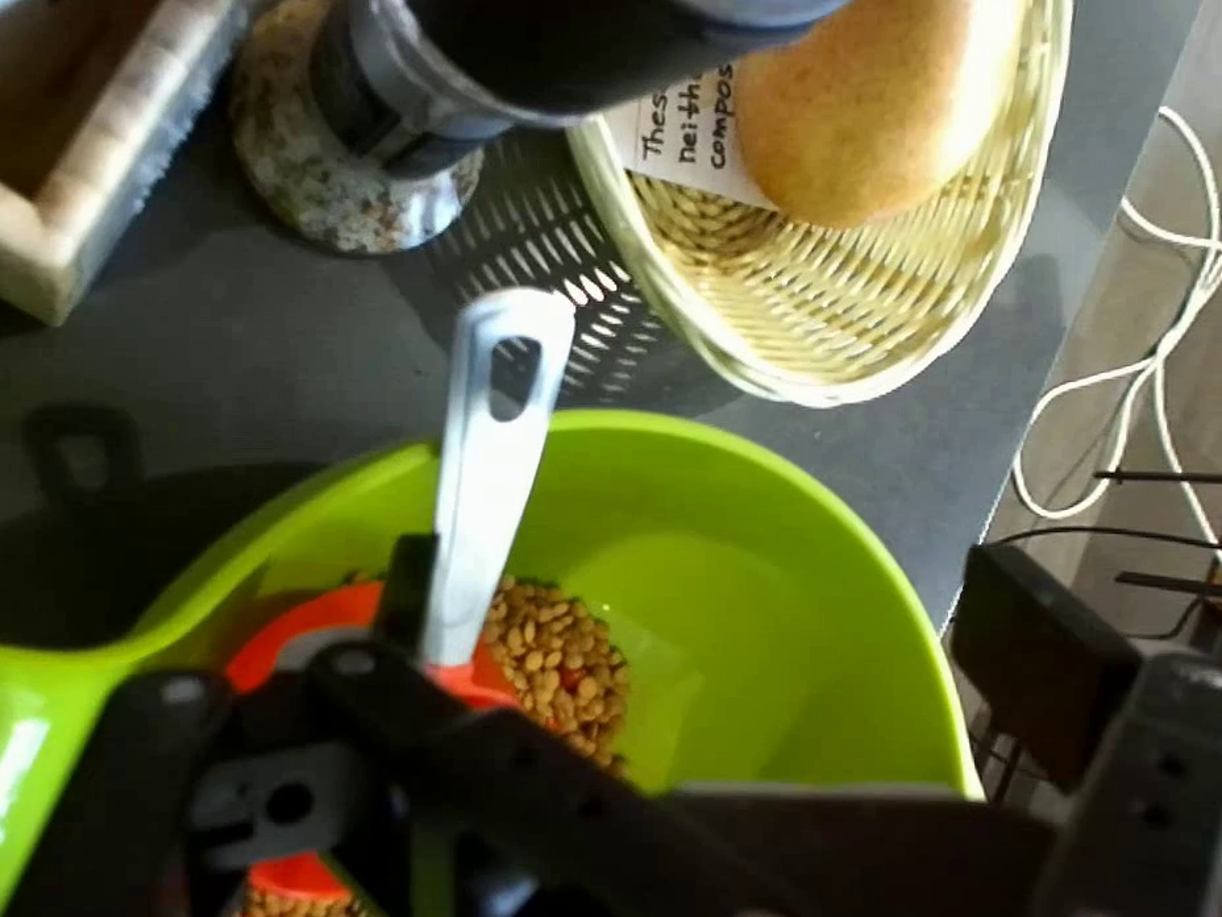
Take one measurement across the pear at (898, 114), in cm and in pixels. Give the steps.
Real size ≈ 6.2 cm
Endpoints: (735, 114), (1000, 114)
Size in the image = 1000 - 735 = 265 px
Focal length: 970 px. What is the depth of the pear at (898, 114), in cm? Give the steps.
Distance = focal length · real size / size in the image = 970 · 6.2 / 265 = 22.7 cm
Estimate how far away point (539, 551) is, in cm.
23.9
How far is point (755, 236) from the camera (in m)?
0.281
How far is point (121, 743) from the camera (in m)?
0.098
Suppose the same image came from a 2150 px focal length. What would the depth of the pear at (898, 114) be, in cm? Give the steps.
Distance = focal length · real size / size in the image = 2150 · 6.2 / 265 = 50.3 cm
